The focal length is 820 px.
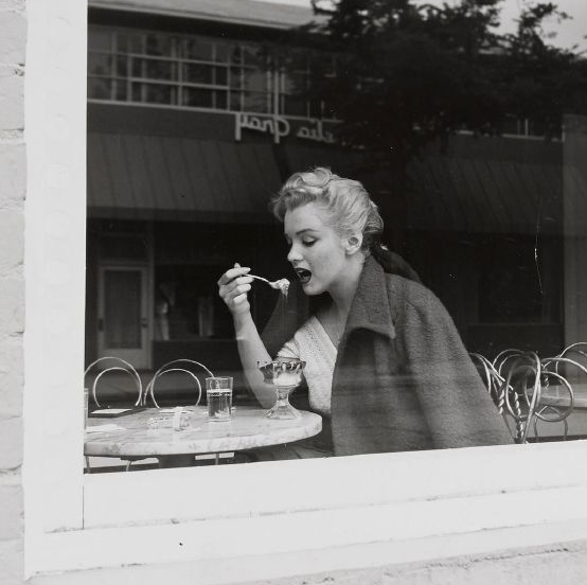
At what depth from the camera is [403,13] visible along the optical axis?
4.53 metres

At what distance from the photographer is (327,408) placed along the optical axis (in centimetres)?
229

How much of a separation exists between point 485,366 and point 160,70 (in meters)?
2.46

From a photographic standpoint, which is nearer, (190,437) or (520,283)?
(190,437)

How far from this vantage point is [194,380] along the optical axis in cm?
257

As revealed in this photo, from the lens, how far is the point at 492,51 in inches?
188

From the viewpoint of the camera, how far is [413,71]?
16.2 feet

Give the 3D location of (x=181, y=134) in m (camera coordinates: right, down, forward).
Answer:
(-0.59, -0.84, 4.36)

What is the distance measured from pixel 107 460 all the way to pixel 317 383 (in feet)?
2.34

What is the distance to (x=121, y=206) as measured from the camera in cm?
364

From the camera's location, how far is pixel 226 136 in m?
4.35

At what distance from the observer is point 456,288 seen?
2812 mm

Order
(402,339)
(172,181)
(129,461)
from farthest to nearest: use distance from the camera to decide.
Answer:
(172,181)
(402,339)
(129,461)

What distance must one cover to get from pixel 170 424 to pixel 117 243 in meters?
1.10

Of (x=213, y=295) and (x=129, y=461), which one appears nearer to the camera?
(x=129, y=461)

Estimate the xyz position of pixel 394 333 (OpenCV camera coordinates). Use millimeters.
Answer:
(286, 115, 2327)

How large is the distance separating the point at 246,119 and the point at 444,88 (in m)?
1.26

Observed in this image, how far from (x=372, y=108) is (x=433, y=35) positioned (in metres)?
0.73

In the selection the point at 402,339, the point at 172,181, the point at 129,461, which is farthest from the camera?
the point at 172,181

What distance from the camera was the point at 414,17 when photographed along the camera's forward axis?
4597 mm

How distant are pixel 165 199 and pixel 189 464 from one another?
2438 millimetres

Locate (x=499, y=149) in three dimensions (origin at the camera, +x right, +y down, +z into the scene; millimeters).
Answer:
(1185, -819, 4726)

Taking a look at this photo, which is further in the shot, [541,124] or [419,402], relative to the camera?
[541,124]
